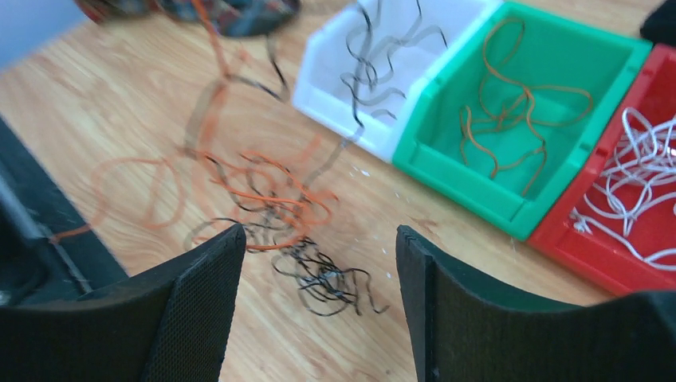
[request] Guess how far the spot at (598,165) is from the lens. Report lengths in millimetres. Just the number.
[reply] 218
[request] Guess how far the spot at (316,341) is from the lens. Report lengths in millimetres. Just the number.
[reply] 260
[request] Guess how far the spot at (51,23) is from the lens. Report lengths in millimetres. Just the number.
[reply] 507
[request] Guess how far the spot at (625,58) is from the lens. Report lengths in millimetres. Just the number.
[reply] 271
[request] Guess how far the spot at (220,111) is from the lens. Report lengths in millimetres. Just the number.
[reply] 392
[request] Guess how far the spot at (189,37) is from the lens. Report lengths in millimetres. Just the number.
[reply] 469
